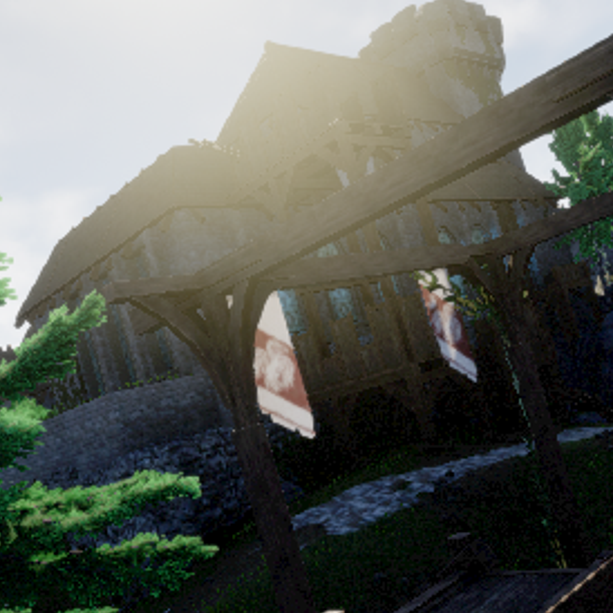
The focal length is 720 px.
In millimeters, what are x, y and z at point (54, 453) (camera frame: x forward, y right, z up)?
(26907, -8477, -5177)

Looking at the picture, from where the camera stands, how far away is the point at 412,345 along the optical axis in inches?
883

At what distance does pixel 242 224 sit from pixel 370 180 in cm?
2219

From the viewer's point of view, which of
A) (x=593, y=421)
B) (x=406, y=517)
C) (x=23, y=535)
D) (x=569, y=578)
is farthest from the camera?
(x=593, y=421)

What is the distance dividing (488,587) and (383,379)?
41.2ft

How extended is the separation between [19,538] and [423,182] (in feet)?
17.0

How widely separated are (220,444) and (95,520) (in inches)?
678

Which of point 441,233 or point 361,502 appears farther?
point 441,233

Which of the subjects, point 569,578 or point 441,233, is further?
point 441,233

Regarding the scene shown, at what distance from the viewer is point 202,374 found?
988 inches

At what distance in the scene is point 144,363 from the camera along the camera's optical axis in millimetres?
30245

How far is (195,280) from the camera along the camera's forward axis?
8505 millimetres

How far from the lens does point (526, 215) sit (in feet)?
137

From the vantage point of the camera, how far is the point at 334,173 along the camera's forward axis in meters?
27.9

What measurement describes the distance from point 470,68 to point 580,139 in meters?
10.6

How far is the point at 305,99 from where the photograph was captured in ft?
122

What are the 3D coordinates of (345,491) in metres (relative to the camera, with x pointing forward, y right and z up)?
(20.34, 1.22, -5.27)

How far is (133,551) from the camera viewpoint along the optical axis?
8305 millimetres

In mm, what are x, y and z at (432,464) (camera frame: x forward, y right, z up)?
(20904, 3844, -4729)

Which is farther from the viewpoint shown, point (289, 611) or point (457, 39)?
point (457, 39)

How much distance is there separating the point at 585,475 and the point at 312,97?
1469 cm

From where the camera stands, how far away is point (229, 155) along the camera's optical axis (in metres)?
29.4

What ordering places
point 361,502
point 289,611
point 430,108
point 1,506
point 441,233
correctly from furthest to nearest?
point 430,108
point 441,233
point 361,502
point 289,611
point 1,506
